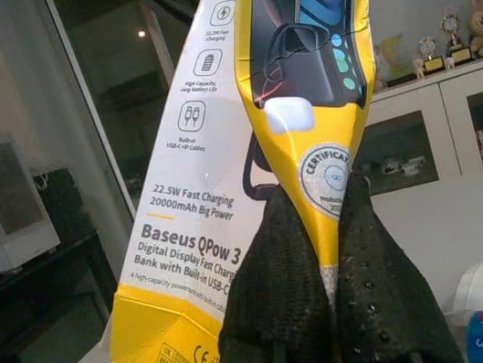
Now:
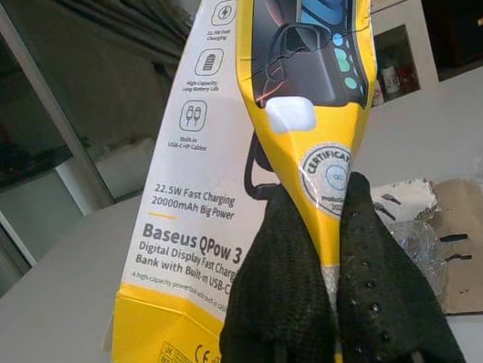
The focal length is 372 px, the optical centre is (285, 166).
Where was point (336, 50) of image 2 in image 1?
moved
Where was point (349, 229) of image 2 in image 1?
on the gripper
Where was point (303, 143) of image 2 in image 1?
moved
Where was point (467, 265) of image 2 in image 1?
out of view
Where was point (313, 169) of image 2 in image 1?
moved
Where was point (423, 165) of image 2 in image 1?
out of view
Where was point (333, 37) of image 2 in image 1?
moved
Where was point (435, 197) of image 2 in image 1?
out of view
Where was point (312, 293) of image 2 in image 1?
on the gripper
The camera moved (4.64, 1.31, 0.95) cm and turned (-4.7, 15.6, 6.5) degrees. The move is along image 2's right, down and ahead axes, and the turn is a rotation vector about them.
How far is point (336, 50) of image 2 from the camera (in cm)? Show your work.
In image 1: it moved, so can't triangulate
Estimated depth ≈ 9.3 cm
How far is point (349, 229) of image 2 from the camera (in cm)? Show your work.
In image 1: it moves with the camera, so can't triangulate
Estimated depth ≈ 7.0 cm
